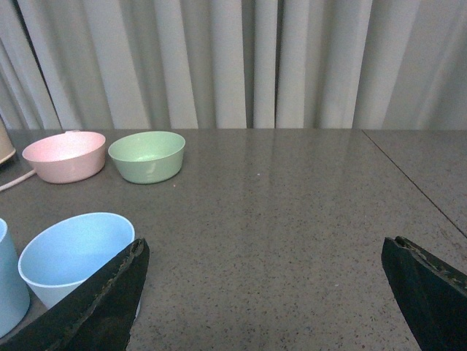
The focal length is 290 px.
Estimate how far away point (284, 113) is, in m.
0.650
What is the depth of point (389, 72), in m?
0.589
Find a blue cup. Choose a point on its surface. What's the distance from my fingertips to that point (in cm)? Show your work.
Where the fingertips would meet: pixel (256, 244), depth ≈ 10.0 cm
Blue cup: pixel (71, 248), depth ≈ 24.3 cm
Forward = object depth - fingertip depth = 24.3 - 10.0 = 14.3 cm
Right of the fingertips ≈ -14.4 cm
Down from the fingertips ≈ 3.6 cm
Distance = sqrt(forward^2 + right^2 + down^2) = sqrt(14.3^2 + (-14.4)^2 + 3.6^2) = 20.6 cm
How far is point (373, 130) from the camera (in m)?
0.622
